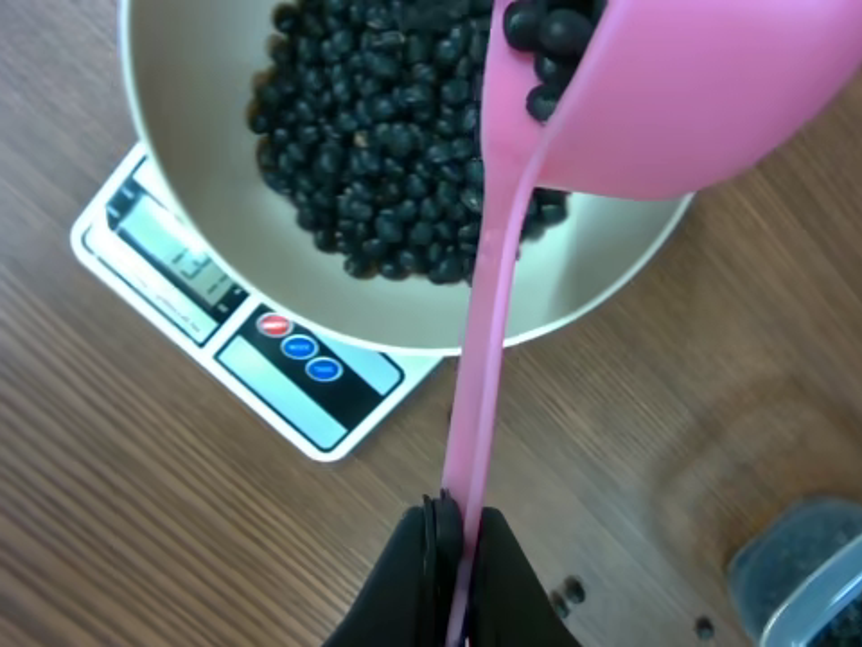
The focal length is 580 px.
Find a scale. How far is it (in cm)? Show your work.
Pixel: (320, 385)
Edges: (89, 205), (385, 415)
Size in pixels = √((385 - 89)² + (415 - 205)²) = 363 px
True size ≈ 15.2 cm
Depth = focal length × true size / size in pixels = 580 × 15.2 / 363 = 24.3 cm
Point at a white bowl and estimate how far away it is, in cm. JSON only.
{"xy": [196, 60], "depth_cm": 18.1}
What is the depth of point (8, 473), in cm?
27.6
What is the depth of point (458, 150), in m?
0.204
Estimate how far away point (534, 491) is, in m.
0.294
